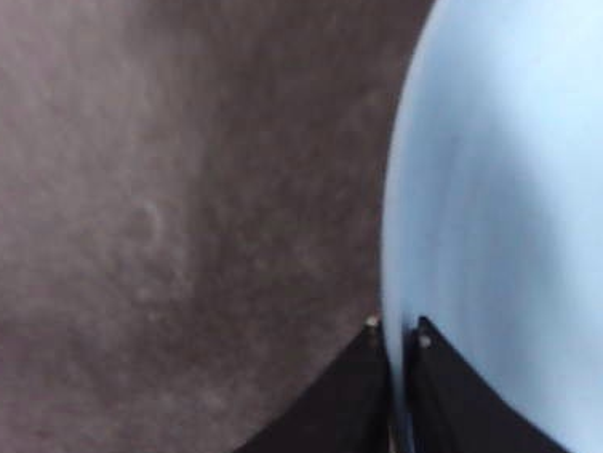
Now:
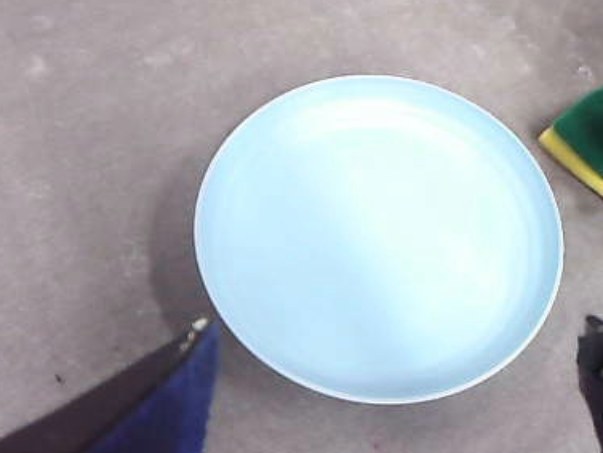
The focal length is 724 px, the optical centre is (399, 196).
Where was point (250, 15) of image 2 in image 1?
out of view
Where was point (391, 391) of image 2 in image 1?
out of view
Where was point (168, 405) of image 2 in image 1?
on the gripper
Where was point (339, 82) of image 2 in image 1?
out of view
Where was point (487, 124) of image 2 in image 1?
out of view
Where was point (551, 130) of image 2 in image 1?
out of view
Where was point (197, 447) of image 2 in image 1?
on the gripper
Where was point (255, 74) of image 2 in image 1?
out of view
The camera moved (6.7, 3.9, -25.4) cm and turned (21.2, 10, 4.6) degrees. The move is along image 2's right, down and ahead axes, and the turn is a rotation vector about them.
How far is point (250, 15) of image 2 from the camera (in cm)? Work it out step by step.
Same point in image 1: out of view, so can't triangulate
Depth: about 50.3 cm
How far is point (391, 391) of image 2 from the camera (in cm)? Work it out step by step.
Same point in image 1: out of view, so can't triangulate
Depth: about 36.4 cm
